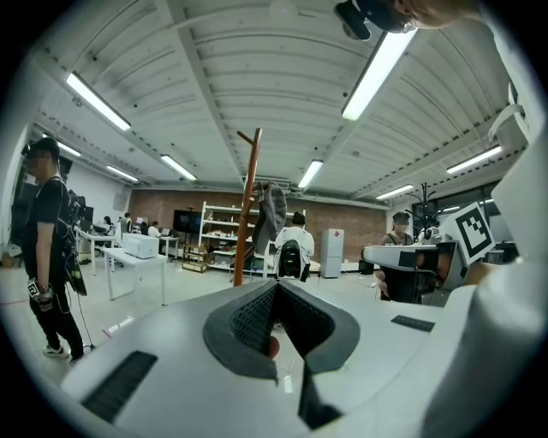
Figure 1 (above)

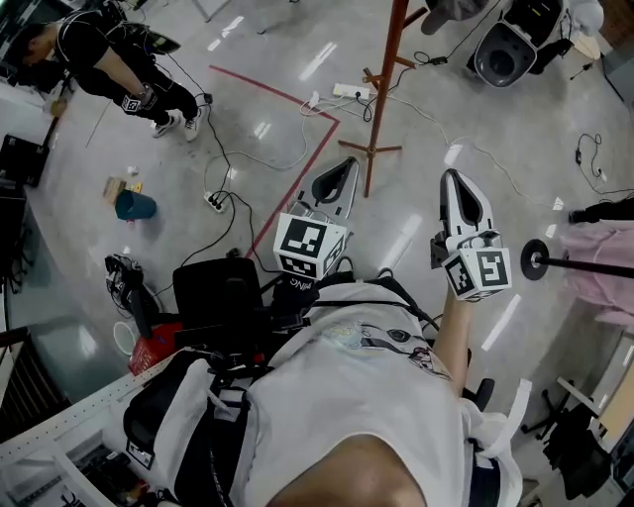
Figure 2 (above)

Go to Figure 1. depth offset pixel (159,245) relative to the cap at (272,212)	2.91m
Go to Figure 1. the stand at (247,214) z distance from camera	0.46m
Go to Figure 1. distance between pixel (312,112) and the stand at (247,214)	1.85m
